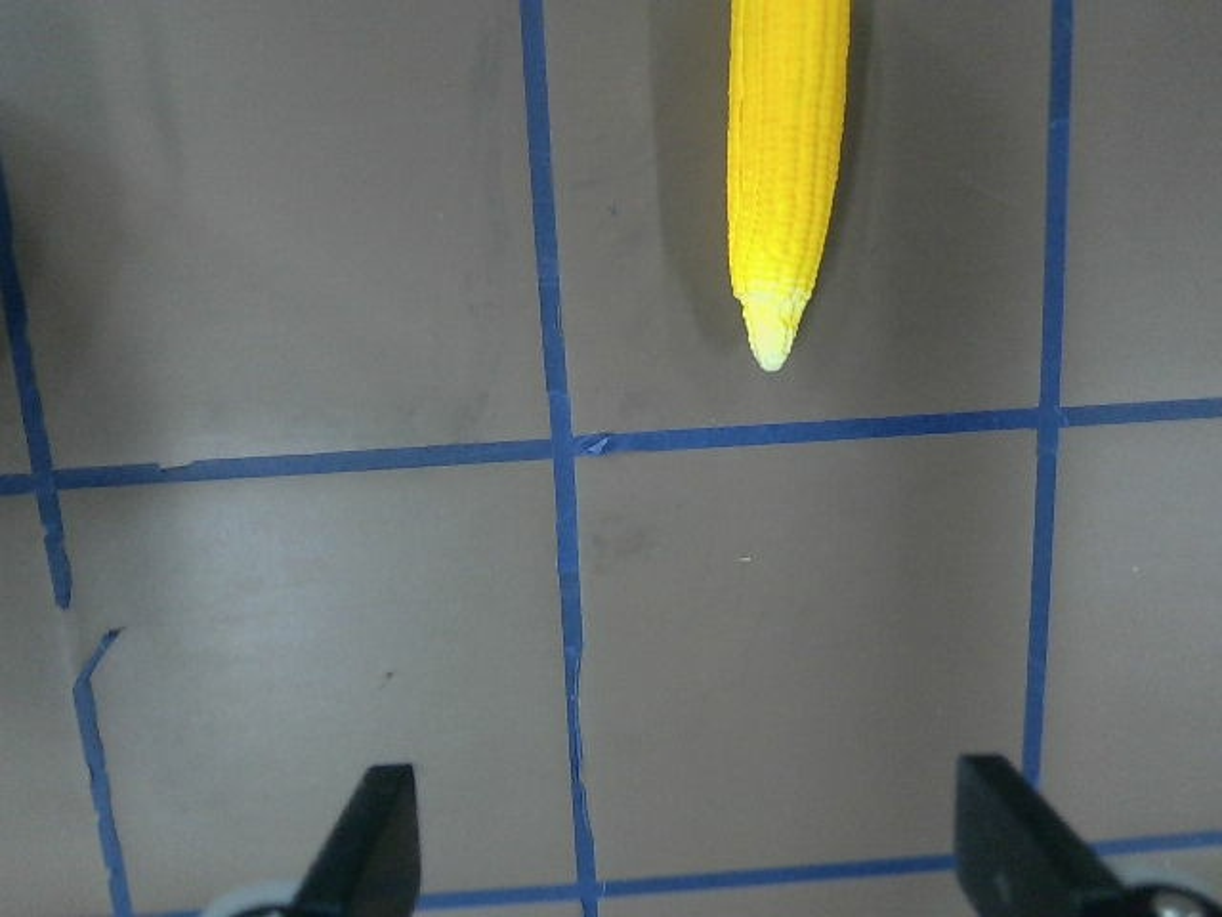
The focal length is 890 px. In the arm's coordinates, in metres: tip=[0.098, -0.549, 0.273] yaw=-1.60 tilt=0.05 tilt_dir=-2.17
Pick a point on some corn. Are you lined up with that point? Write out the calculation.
Corn: pixel (787, 42)
Where the gripper would land: (617, 505)
Gap right in the image: about 0.070 m
Gap up in the image: about 0.197 m
Image right, in the arm's axes = (cos(yaw), sin(yaw)) = (cos(-1.60), sin(-1.60)) = (-0.029, -1.000)
Image up, in the arm's axes = (-sin(yaw), cos(yaw)) = (1.000, -0.029)
Move = gap right * image right + gap up * image up = 0.070 * (-0.029, -1.000) + 0.197 * (1.000, -0.029) = (0.195, -0.076) m
Target = tip + move = (0.098, -0.549) + (0.195, -0.076) = (0.293, -0.625) m
Length of the move = sqrt(0.195^2 + (-0.076)^2) = 0.209 m
Lined up (within 0.02 m)? 0.209 >= 0.02, so no
